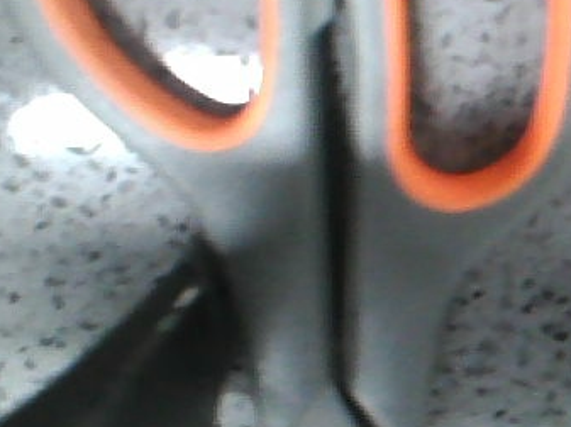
Where does the scissors at column 358, row 292 sit laterally compared with the fingertips? (Unit: centimeters) Answer in a sentence.
Answer: Measured sideways from the fingers, the position of the scissors at column 358, row 292 is 0.8 cm to the left.
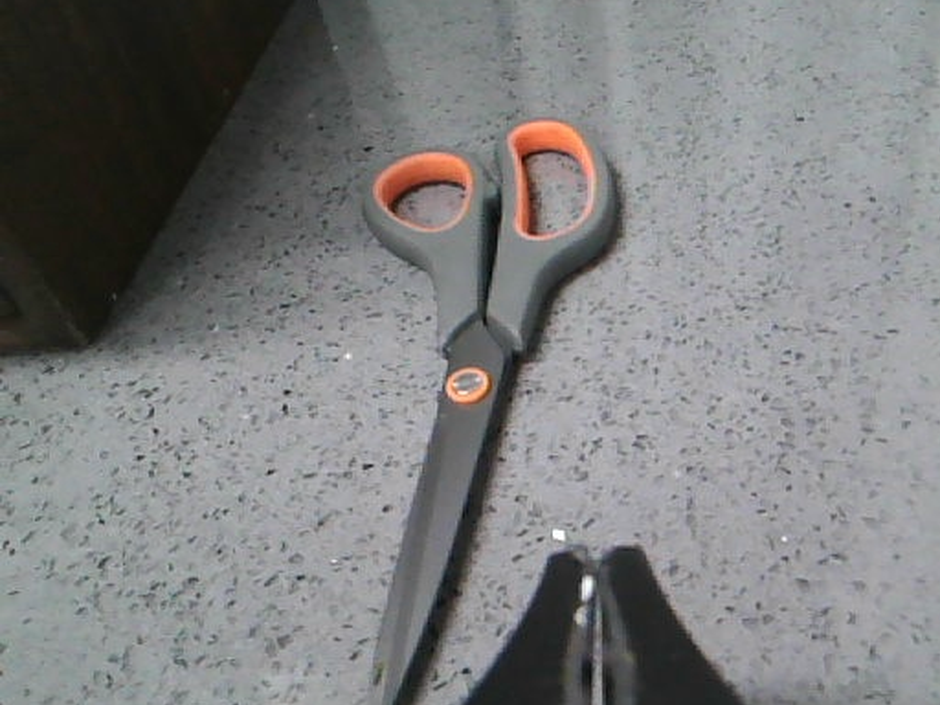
Where does the scissors at column 496, row 270 sit laterally compared with the fingertips? (Unit: centimeters) Answer in a sentence.
Answer: Measured sideways from the fingers, the position of the scissors at column 496, row 270 is 2.6 cm to the left.
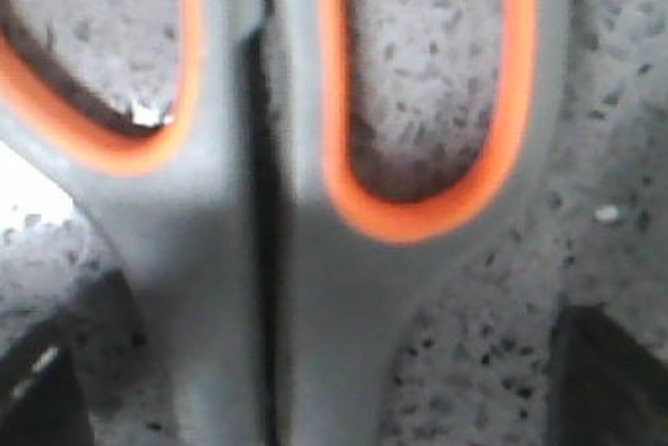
Where does the scissors at column 276, row 340 sit laterally compared with the fingertips? (Unit: centimeters) Answer in a sentence.
Answer: Measured sideways from the fingers, the position of the scissors at column 276, row 340 is 0.6 cm to the left.
